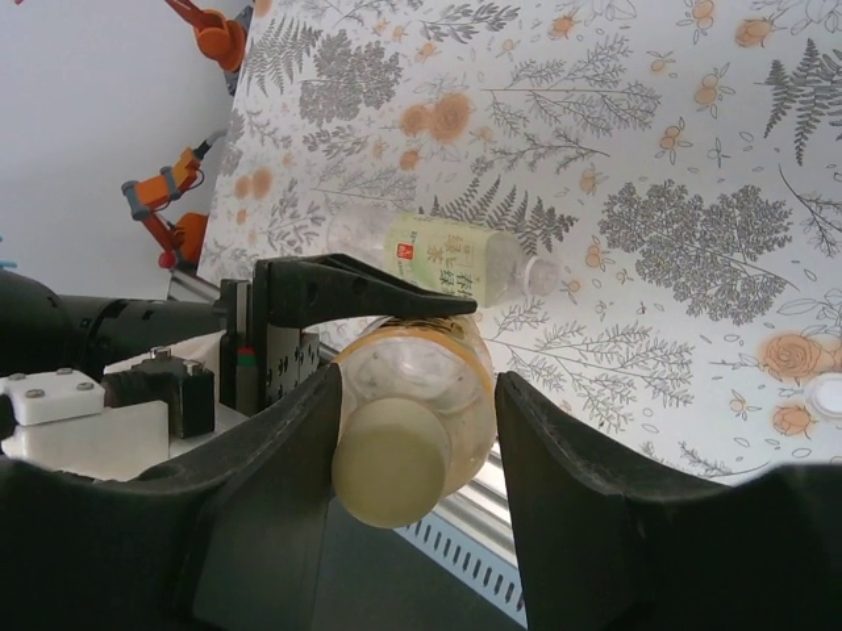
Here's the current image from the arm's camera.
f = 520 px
Query: Starting at the gripper's fingertips, how far do you go along each camera axis (x right, y down, z forward) to get to the pale green label? Answer in inches as x, y, z.
Result: (0.4, -2.6, 10.4)
